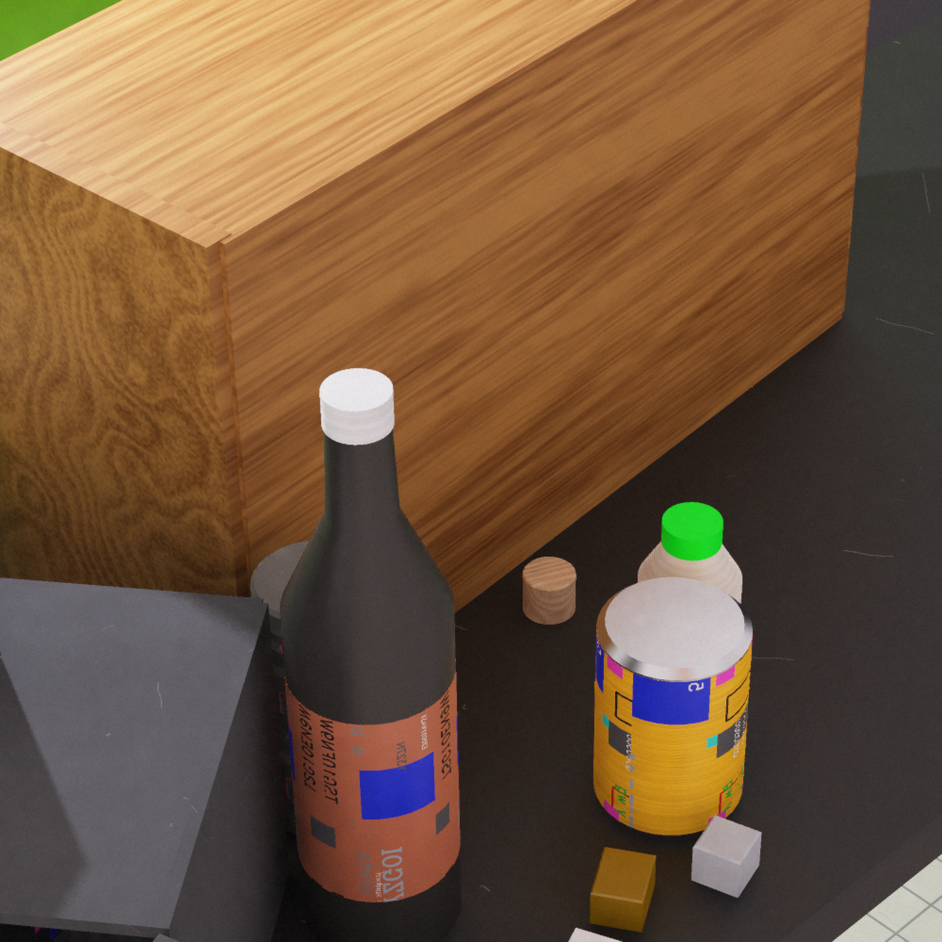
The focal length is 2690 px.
What distance separates the bottle at (371, 694) from the camera? Use feet. No need to be exact.
4
Estimate how far from the lens the cube at (725, 856) is. Use feet. No need to be exact.
4
If you stretched a string from the bottle at (371, 694) straight to the spot at pixel (69, 198), how long would it be? Use feet. No need to be exact.
1
Next: the spot at pixel (607, 365) or the block at (623, 889), which is closer to the camera?
block at (623, 889)
